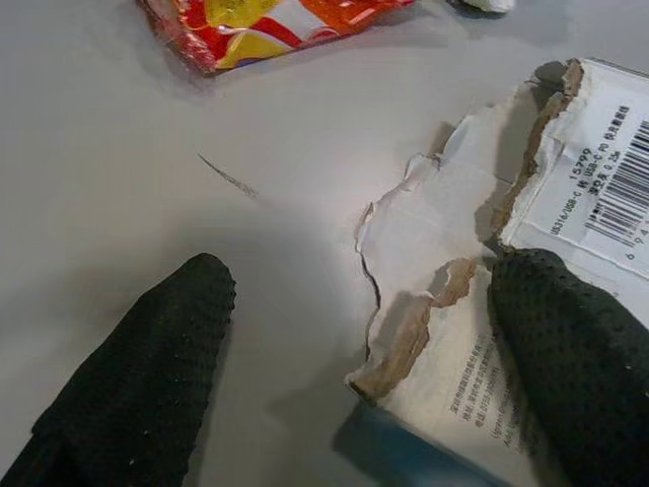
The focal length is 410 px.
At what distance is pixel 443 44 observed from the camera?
0.165 meters

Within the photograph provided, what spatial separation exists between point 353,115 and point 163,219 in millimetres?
72

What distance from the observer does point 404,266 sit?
4.25 inches

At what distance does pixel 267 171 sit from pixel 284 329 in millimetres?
52

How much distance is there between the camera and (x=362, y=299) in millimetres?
111

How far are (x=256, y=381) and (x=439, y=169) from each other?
3.05 inches

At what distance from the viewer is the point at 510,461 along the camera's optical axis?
0.082 meters

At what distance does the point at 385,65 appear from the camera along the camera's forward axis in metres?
0.158

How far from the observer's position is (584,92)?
0.359ft

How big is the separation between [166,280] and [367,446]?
58 mm

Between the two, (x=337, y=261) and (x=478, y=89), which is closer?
(x=337, y=261)

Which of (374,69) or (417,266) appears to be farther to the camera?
(374,69)

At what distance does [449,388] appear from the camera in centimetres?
8.8

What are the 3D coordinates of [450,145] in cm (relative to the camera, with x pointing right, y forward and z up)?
(3.7, 12.4, 3.0)

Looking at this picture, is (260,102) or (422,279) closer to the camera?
(422,279)

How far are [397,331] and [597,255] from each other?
0.176 ft

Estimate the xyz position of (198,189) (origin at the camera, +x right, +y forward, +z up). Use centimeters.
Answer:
(-4.0, 12.6, 1.7)

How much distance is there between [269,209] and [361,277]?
0.034 meters

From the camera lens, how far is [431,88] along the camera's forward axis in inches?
5.94

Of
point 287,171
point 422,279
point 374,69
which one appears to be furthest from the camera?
point 374,69

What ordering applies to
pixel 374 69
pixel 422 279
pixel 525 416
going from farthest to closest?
pixel 374 69 → pixel 422 279 → pixel 525 416

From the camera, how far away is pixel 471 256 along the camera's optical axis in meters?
0.109

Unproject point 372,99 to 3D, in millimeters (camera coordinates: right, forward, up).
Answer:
(16, 147, 52)
